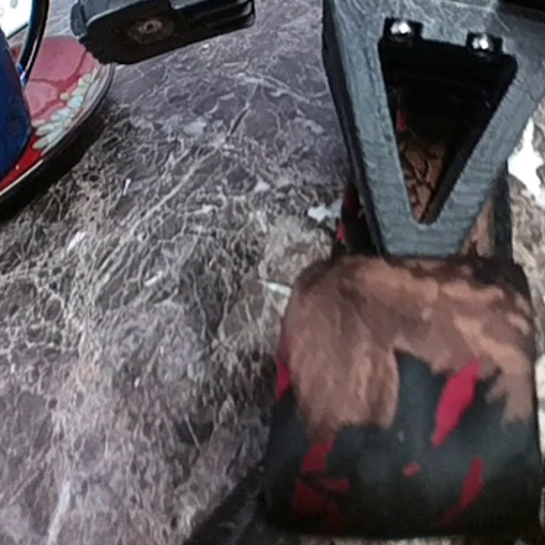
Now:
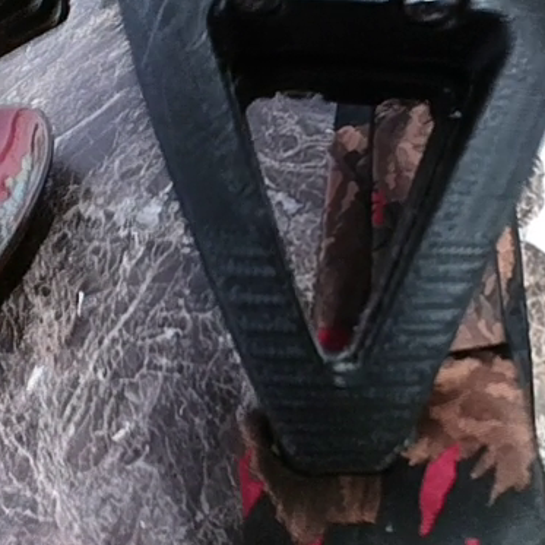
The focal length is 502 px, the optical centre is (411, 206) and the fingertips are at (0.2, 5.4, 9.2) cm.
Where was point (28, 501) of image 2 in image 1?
[53, 336]
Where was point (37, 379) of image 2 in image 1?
[78, 241]
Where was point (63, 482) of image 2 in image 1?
[91, 319]
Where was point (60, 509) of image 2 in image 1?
[84, 340]
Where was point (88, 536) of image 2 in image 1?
[107, 361]
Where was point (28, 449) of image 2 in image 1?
[61, 294]
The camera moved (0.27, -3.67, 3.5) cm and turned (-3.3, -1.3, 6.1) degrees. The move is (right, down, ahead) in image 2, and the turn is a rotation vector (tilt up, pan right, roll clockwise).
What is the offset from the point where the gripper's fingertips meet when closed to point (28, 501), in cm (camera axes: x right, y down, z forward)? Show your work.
Same point in image 1: (53, 336)
Lens distortion: too large to triangulate
Depth ≈ 9.1 cm
Right of the camera ≈ -10.4 cm
Down from the camera ≈ 8.0 cm
From the fingertips = (right, down, depth) - fingertips = (-10.4, 8.0, 9.1) - (0.2, 5.4, 9.2) = (-10.6, 2.6, -0.1) cm
Would the fingertips close on that exact spot? no
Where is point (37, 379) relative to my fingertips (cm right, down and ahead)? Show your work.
Same point in image 1: (78, 241)
Lens distortion: too large to triangulate
Depth ≈ 11.7 cm
Right of the camera ≈ -11.4 cm
Down from the camera ≈ 5.3 cm
From the fingertips = (right, down, depth) - fingertips = (-11.4, 5.3, 11.7) - (0.2, 5.4, 9.2) = (-11.6, -0.1, 2.5) cm
Would the fingertips close on that exact spot? no
